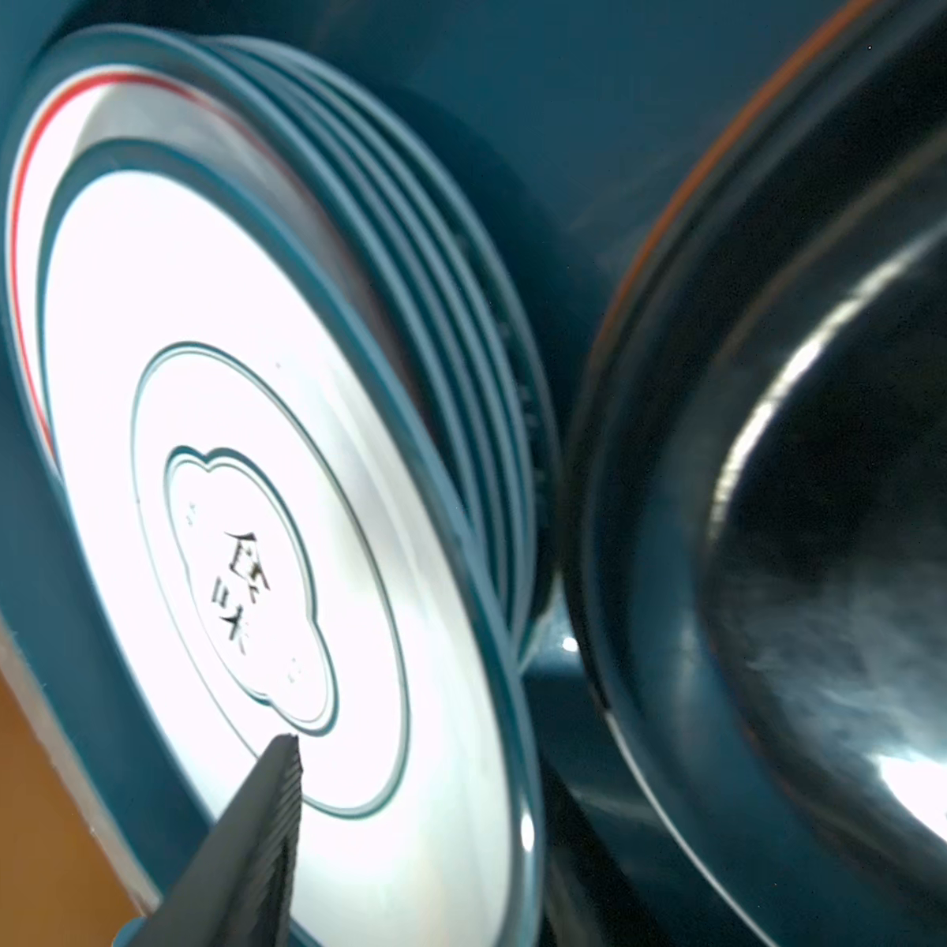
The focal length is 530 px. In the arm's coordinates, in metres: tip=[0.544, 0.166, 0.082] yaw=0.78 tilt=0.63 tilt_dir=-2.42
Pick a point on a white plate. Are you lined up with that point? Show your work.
White plate: pixel (233, 492)
Going straight down, the gripper lands at: (425, 719)
Offset right in the image ≈ -0.062 m
Offset up in the image ≈ 0.023 m
Image right, in the arm's axes = (cos(yaw), sin(yaw)) = (cos(0.78), sin(0.78)) = (0.711, 0.703)
Image up, in the arm's axes = (-sin(yaw), cos(yaw)) = (-0.703, 0.711)
Move = offset right × image right + offset up × image up = -0.062 × (0.711, 0.703) + 0.023 × (-0.703, 0.711) = (-0.060, -0.027) m
Target = tip + move = (0.544, 0.166) + (-0.060, -0.027) = (0.484, 0.139) m
Length of the move = √((-0.060)² + (-0.027)²) = 0.066 m
Lined up (within 0.02 m)? 0.066 ≥ 0.02, so no
